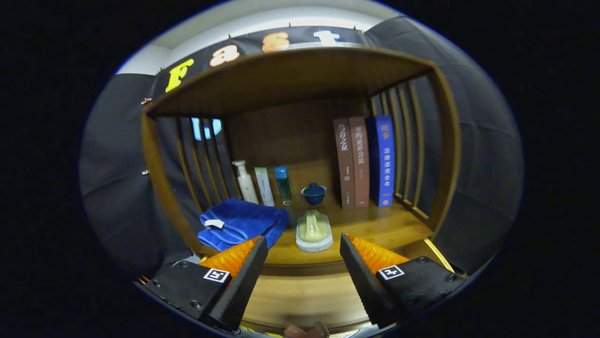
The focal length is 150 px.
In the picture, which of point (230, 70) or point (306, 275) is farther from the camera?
point (306, 275)

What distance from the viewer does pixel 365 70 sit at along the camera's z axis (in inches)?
8.11

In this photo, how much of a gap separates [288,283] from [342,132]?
397 millimetres

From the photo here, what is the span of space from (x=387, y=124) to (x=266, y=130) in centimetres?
39.0

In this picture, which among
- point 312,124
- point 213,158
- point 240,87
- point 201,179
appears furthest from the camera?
point 312,124

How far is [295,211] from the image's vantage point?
438 millimetres

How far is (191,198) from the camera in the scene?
3.062ft

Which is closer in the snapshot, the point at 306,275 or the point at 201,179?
the point at 306,275

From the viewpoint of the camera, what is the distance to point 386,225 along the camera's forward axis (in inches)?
11.60

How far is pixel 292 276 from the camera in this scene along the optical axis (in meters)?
0.241

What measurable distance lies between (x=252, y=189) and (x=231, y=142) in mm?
229

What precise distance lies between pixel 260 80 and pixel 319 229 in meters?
0.349

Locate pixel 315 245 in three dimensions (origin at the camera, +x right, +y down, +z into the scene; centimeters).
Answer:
(2.4, 15.1, 25.9)

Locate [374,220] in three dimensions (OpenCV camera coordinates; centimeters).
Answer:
(17.0, 12.5, 32.5)

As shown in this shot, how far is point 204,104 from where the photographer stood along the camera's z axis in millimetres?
270

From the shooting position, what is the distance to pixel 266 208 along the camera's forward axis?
1.164ft

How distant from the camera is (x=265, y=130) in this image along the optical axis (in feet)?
1.677

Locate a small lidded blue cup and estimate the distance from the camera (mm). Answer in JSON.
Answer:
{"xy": [313, 192], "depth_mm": 439}
